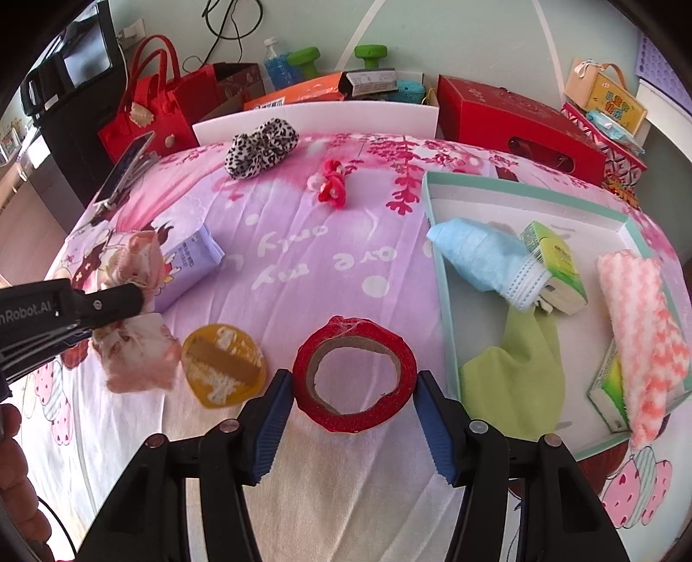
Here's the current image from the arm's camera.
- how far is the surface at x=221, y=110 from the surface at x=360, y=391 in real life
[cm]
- That's roughly 58.7 centimeters.
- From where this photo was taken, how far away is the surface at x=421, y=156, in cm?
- 27.1 centimeters from the camera.
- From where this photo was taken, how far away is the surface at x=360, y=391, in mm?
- It's roughly 150 millimeters from the lens.
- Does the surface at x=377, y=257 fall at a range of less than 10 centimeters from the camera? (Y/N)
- N
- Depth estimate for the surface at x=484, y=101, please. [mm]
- It's roughly 307 millimeters from the lens.
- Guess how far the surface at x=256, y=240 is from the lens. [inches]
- Around 8.5 inches.
